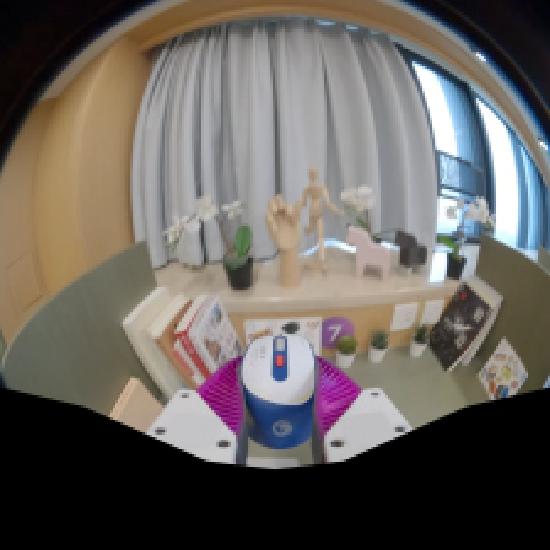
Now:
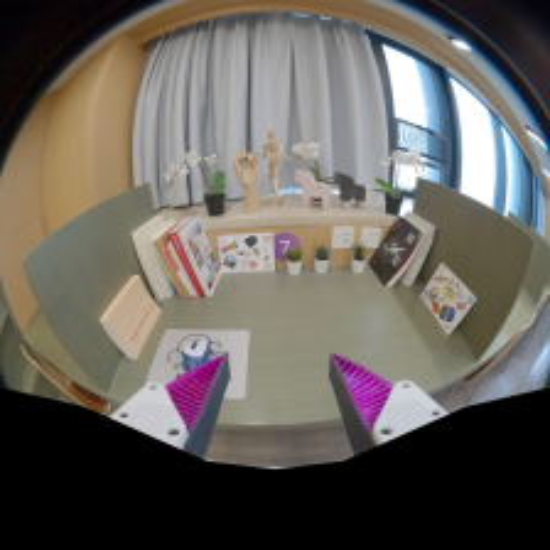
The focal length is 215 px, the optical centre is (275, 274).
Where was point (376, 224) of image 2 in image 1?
[440, 296]
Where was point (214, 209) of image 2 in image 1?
[239, 283]
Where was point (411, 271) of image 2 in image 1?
[472, 349]
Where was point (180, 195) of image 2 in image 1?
[191, 252]
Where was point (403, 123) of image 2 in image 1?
[443, 156]
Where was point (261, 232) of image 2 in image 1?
[305, 316]
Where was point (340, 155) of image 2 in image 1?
[387, 201]
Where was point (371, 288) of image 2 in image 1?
[432, 376]
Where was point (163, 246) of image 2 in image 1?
[169, 345]
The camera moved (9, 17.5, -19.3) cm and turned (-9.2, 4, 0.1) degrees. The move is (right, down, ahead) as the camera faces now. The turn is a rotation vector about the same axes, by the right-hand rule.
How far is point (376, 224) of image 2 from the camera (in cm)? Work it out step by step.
In image 1: (440, 296)
Lens distortion: too large to triangulate
Depth by eye ≈ 76.0 cm
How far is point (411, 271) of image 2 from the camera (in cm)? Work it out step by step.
In image 1: (472, 349)
Lens distortion: too large to triangulate
Depth by eye ≈ 67.1 cm
